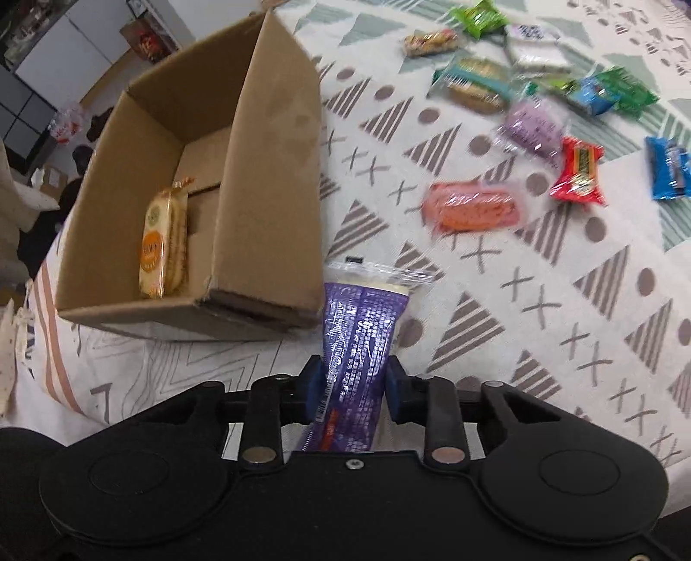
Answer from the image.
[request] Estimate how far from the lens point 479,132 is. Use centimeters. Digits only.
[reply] 20
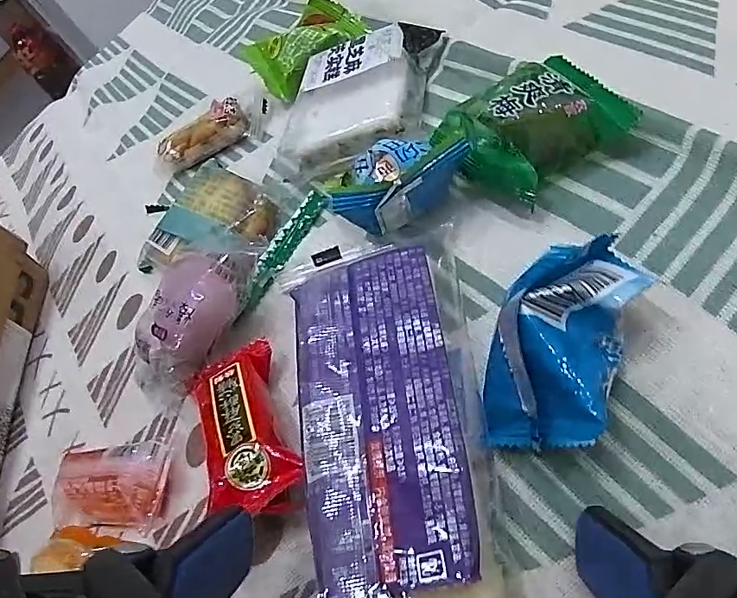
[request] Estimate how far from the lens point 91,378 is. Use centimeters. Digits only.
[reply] 28
